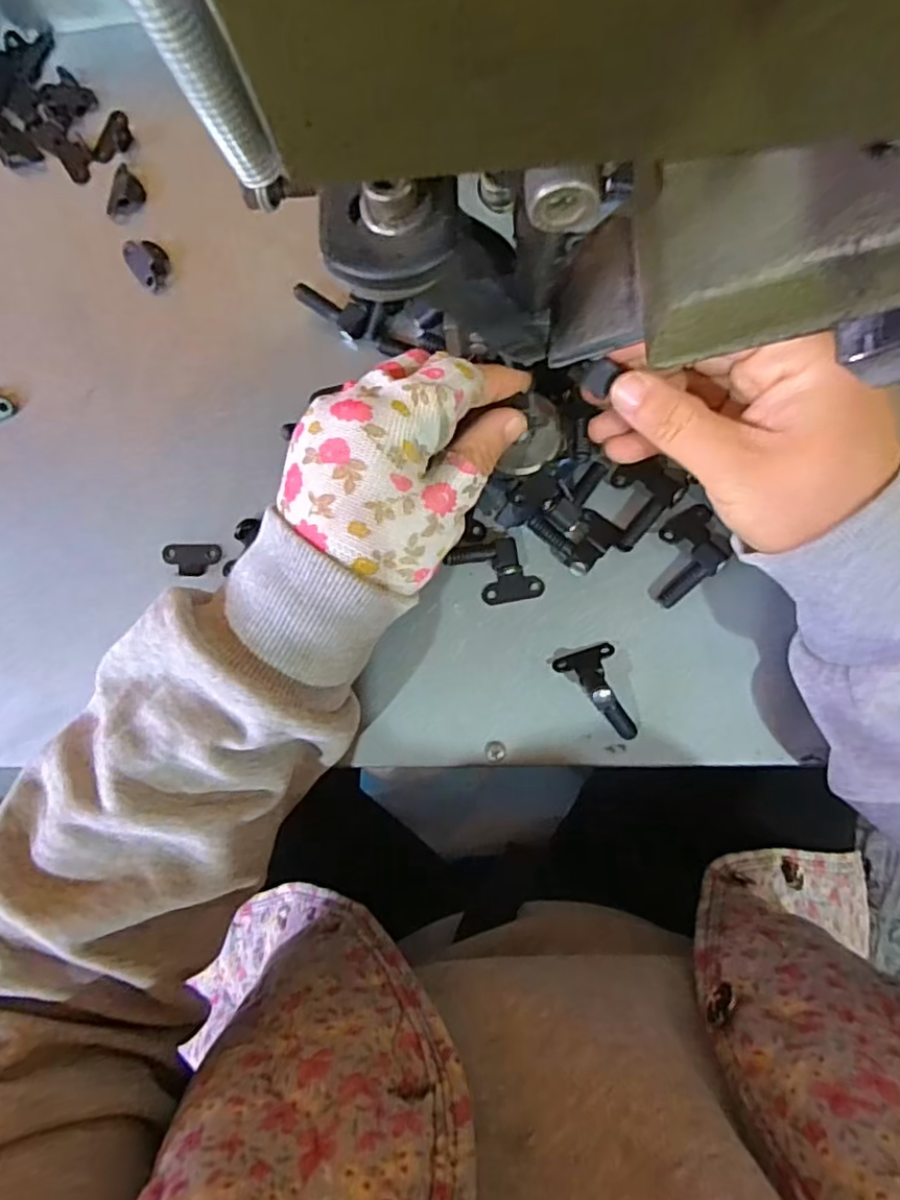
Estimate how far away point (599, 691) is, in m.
0.289
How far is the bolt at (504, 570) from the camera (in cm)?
31.0
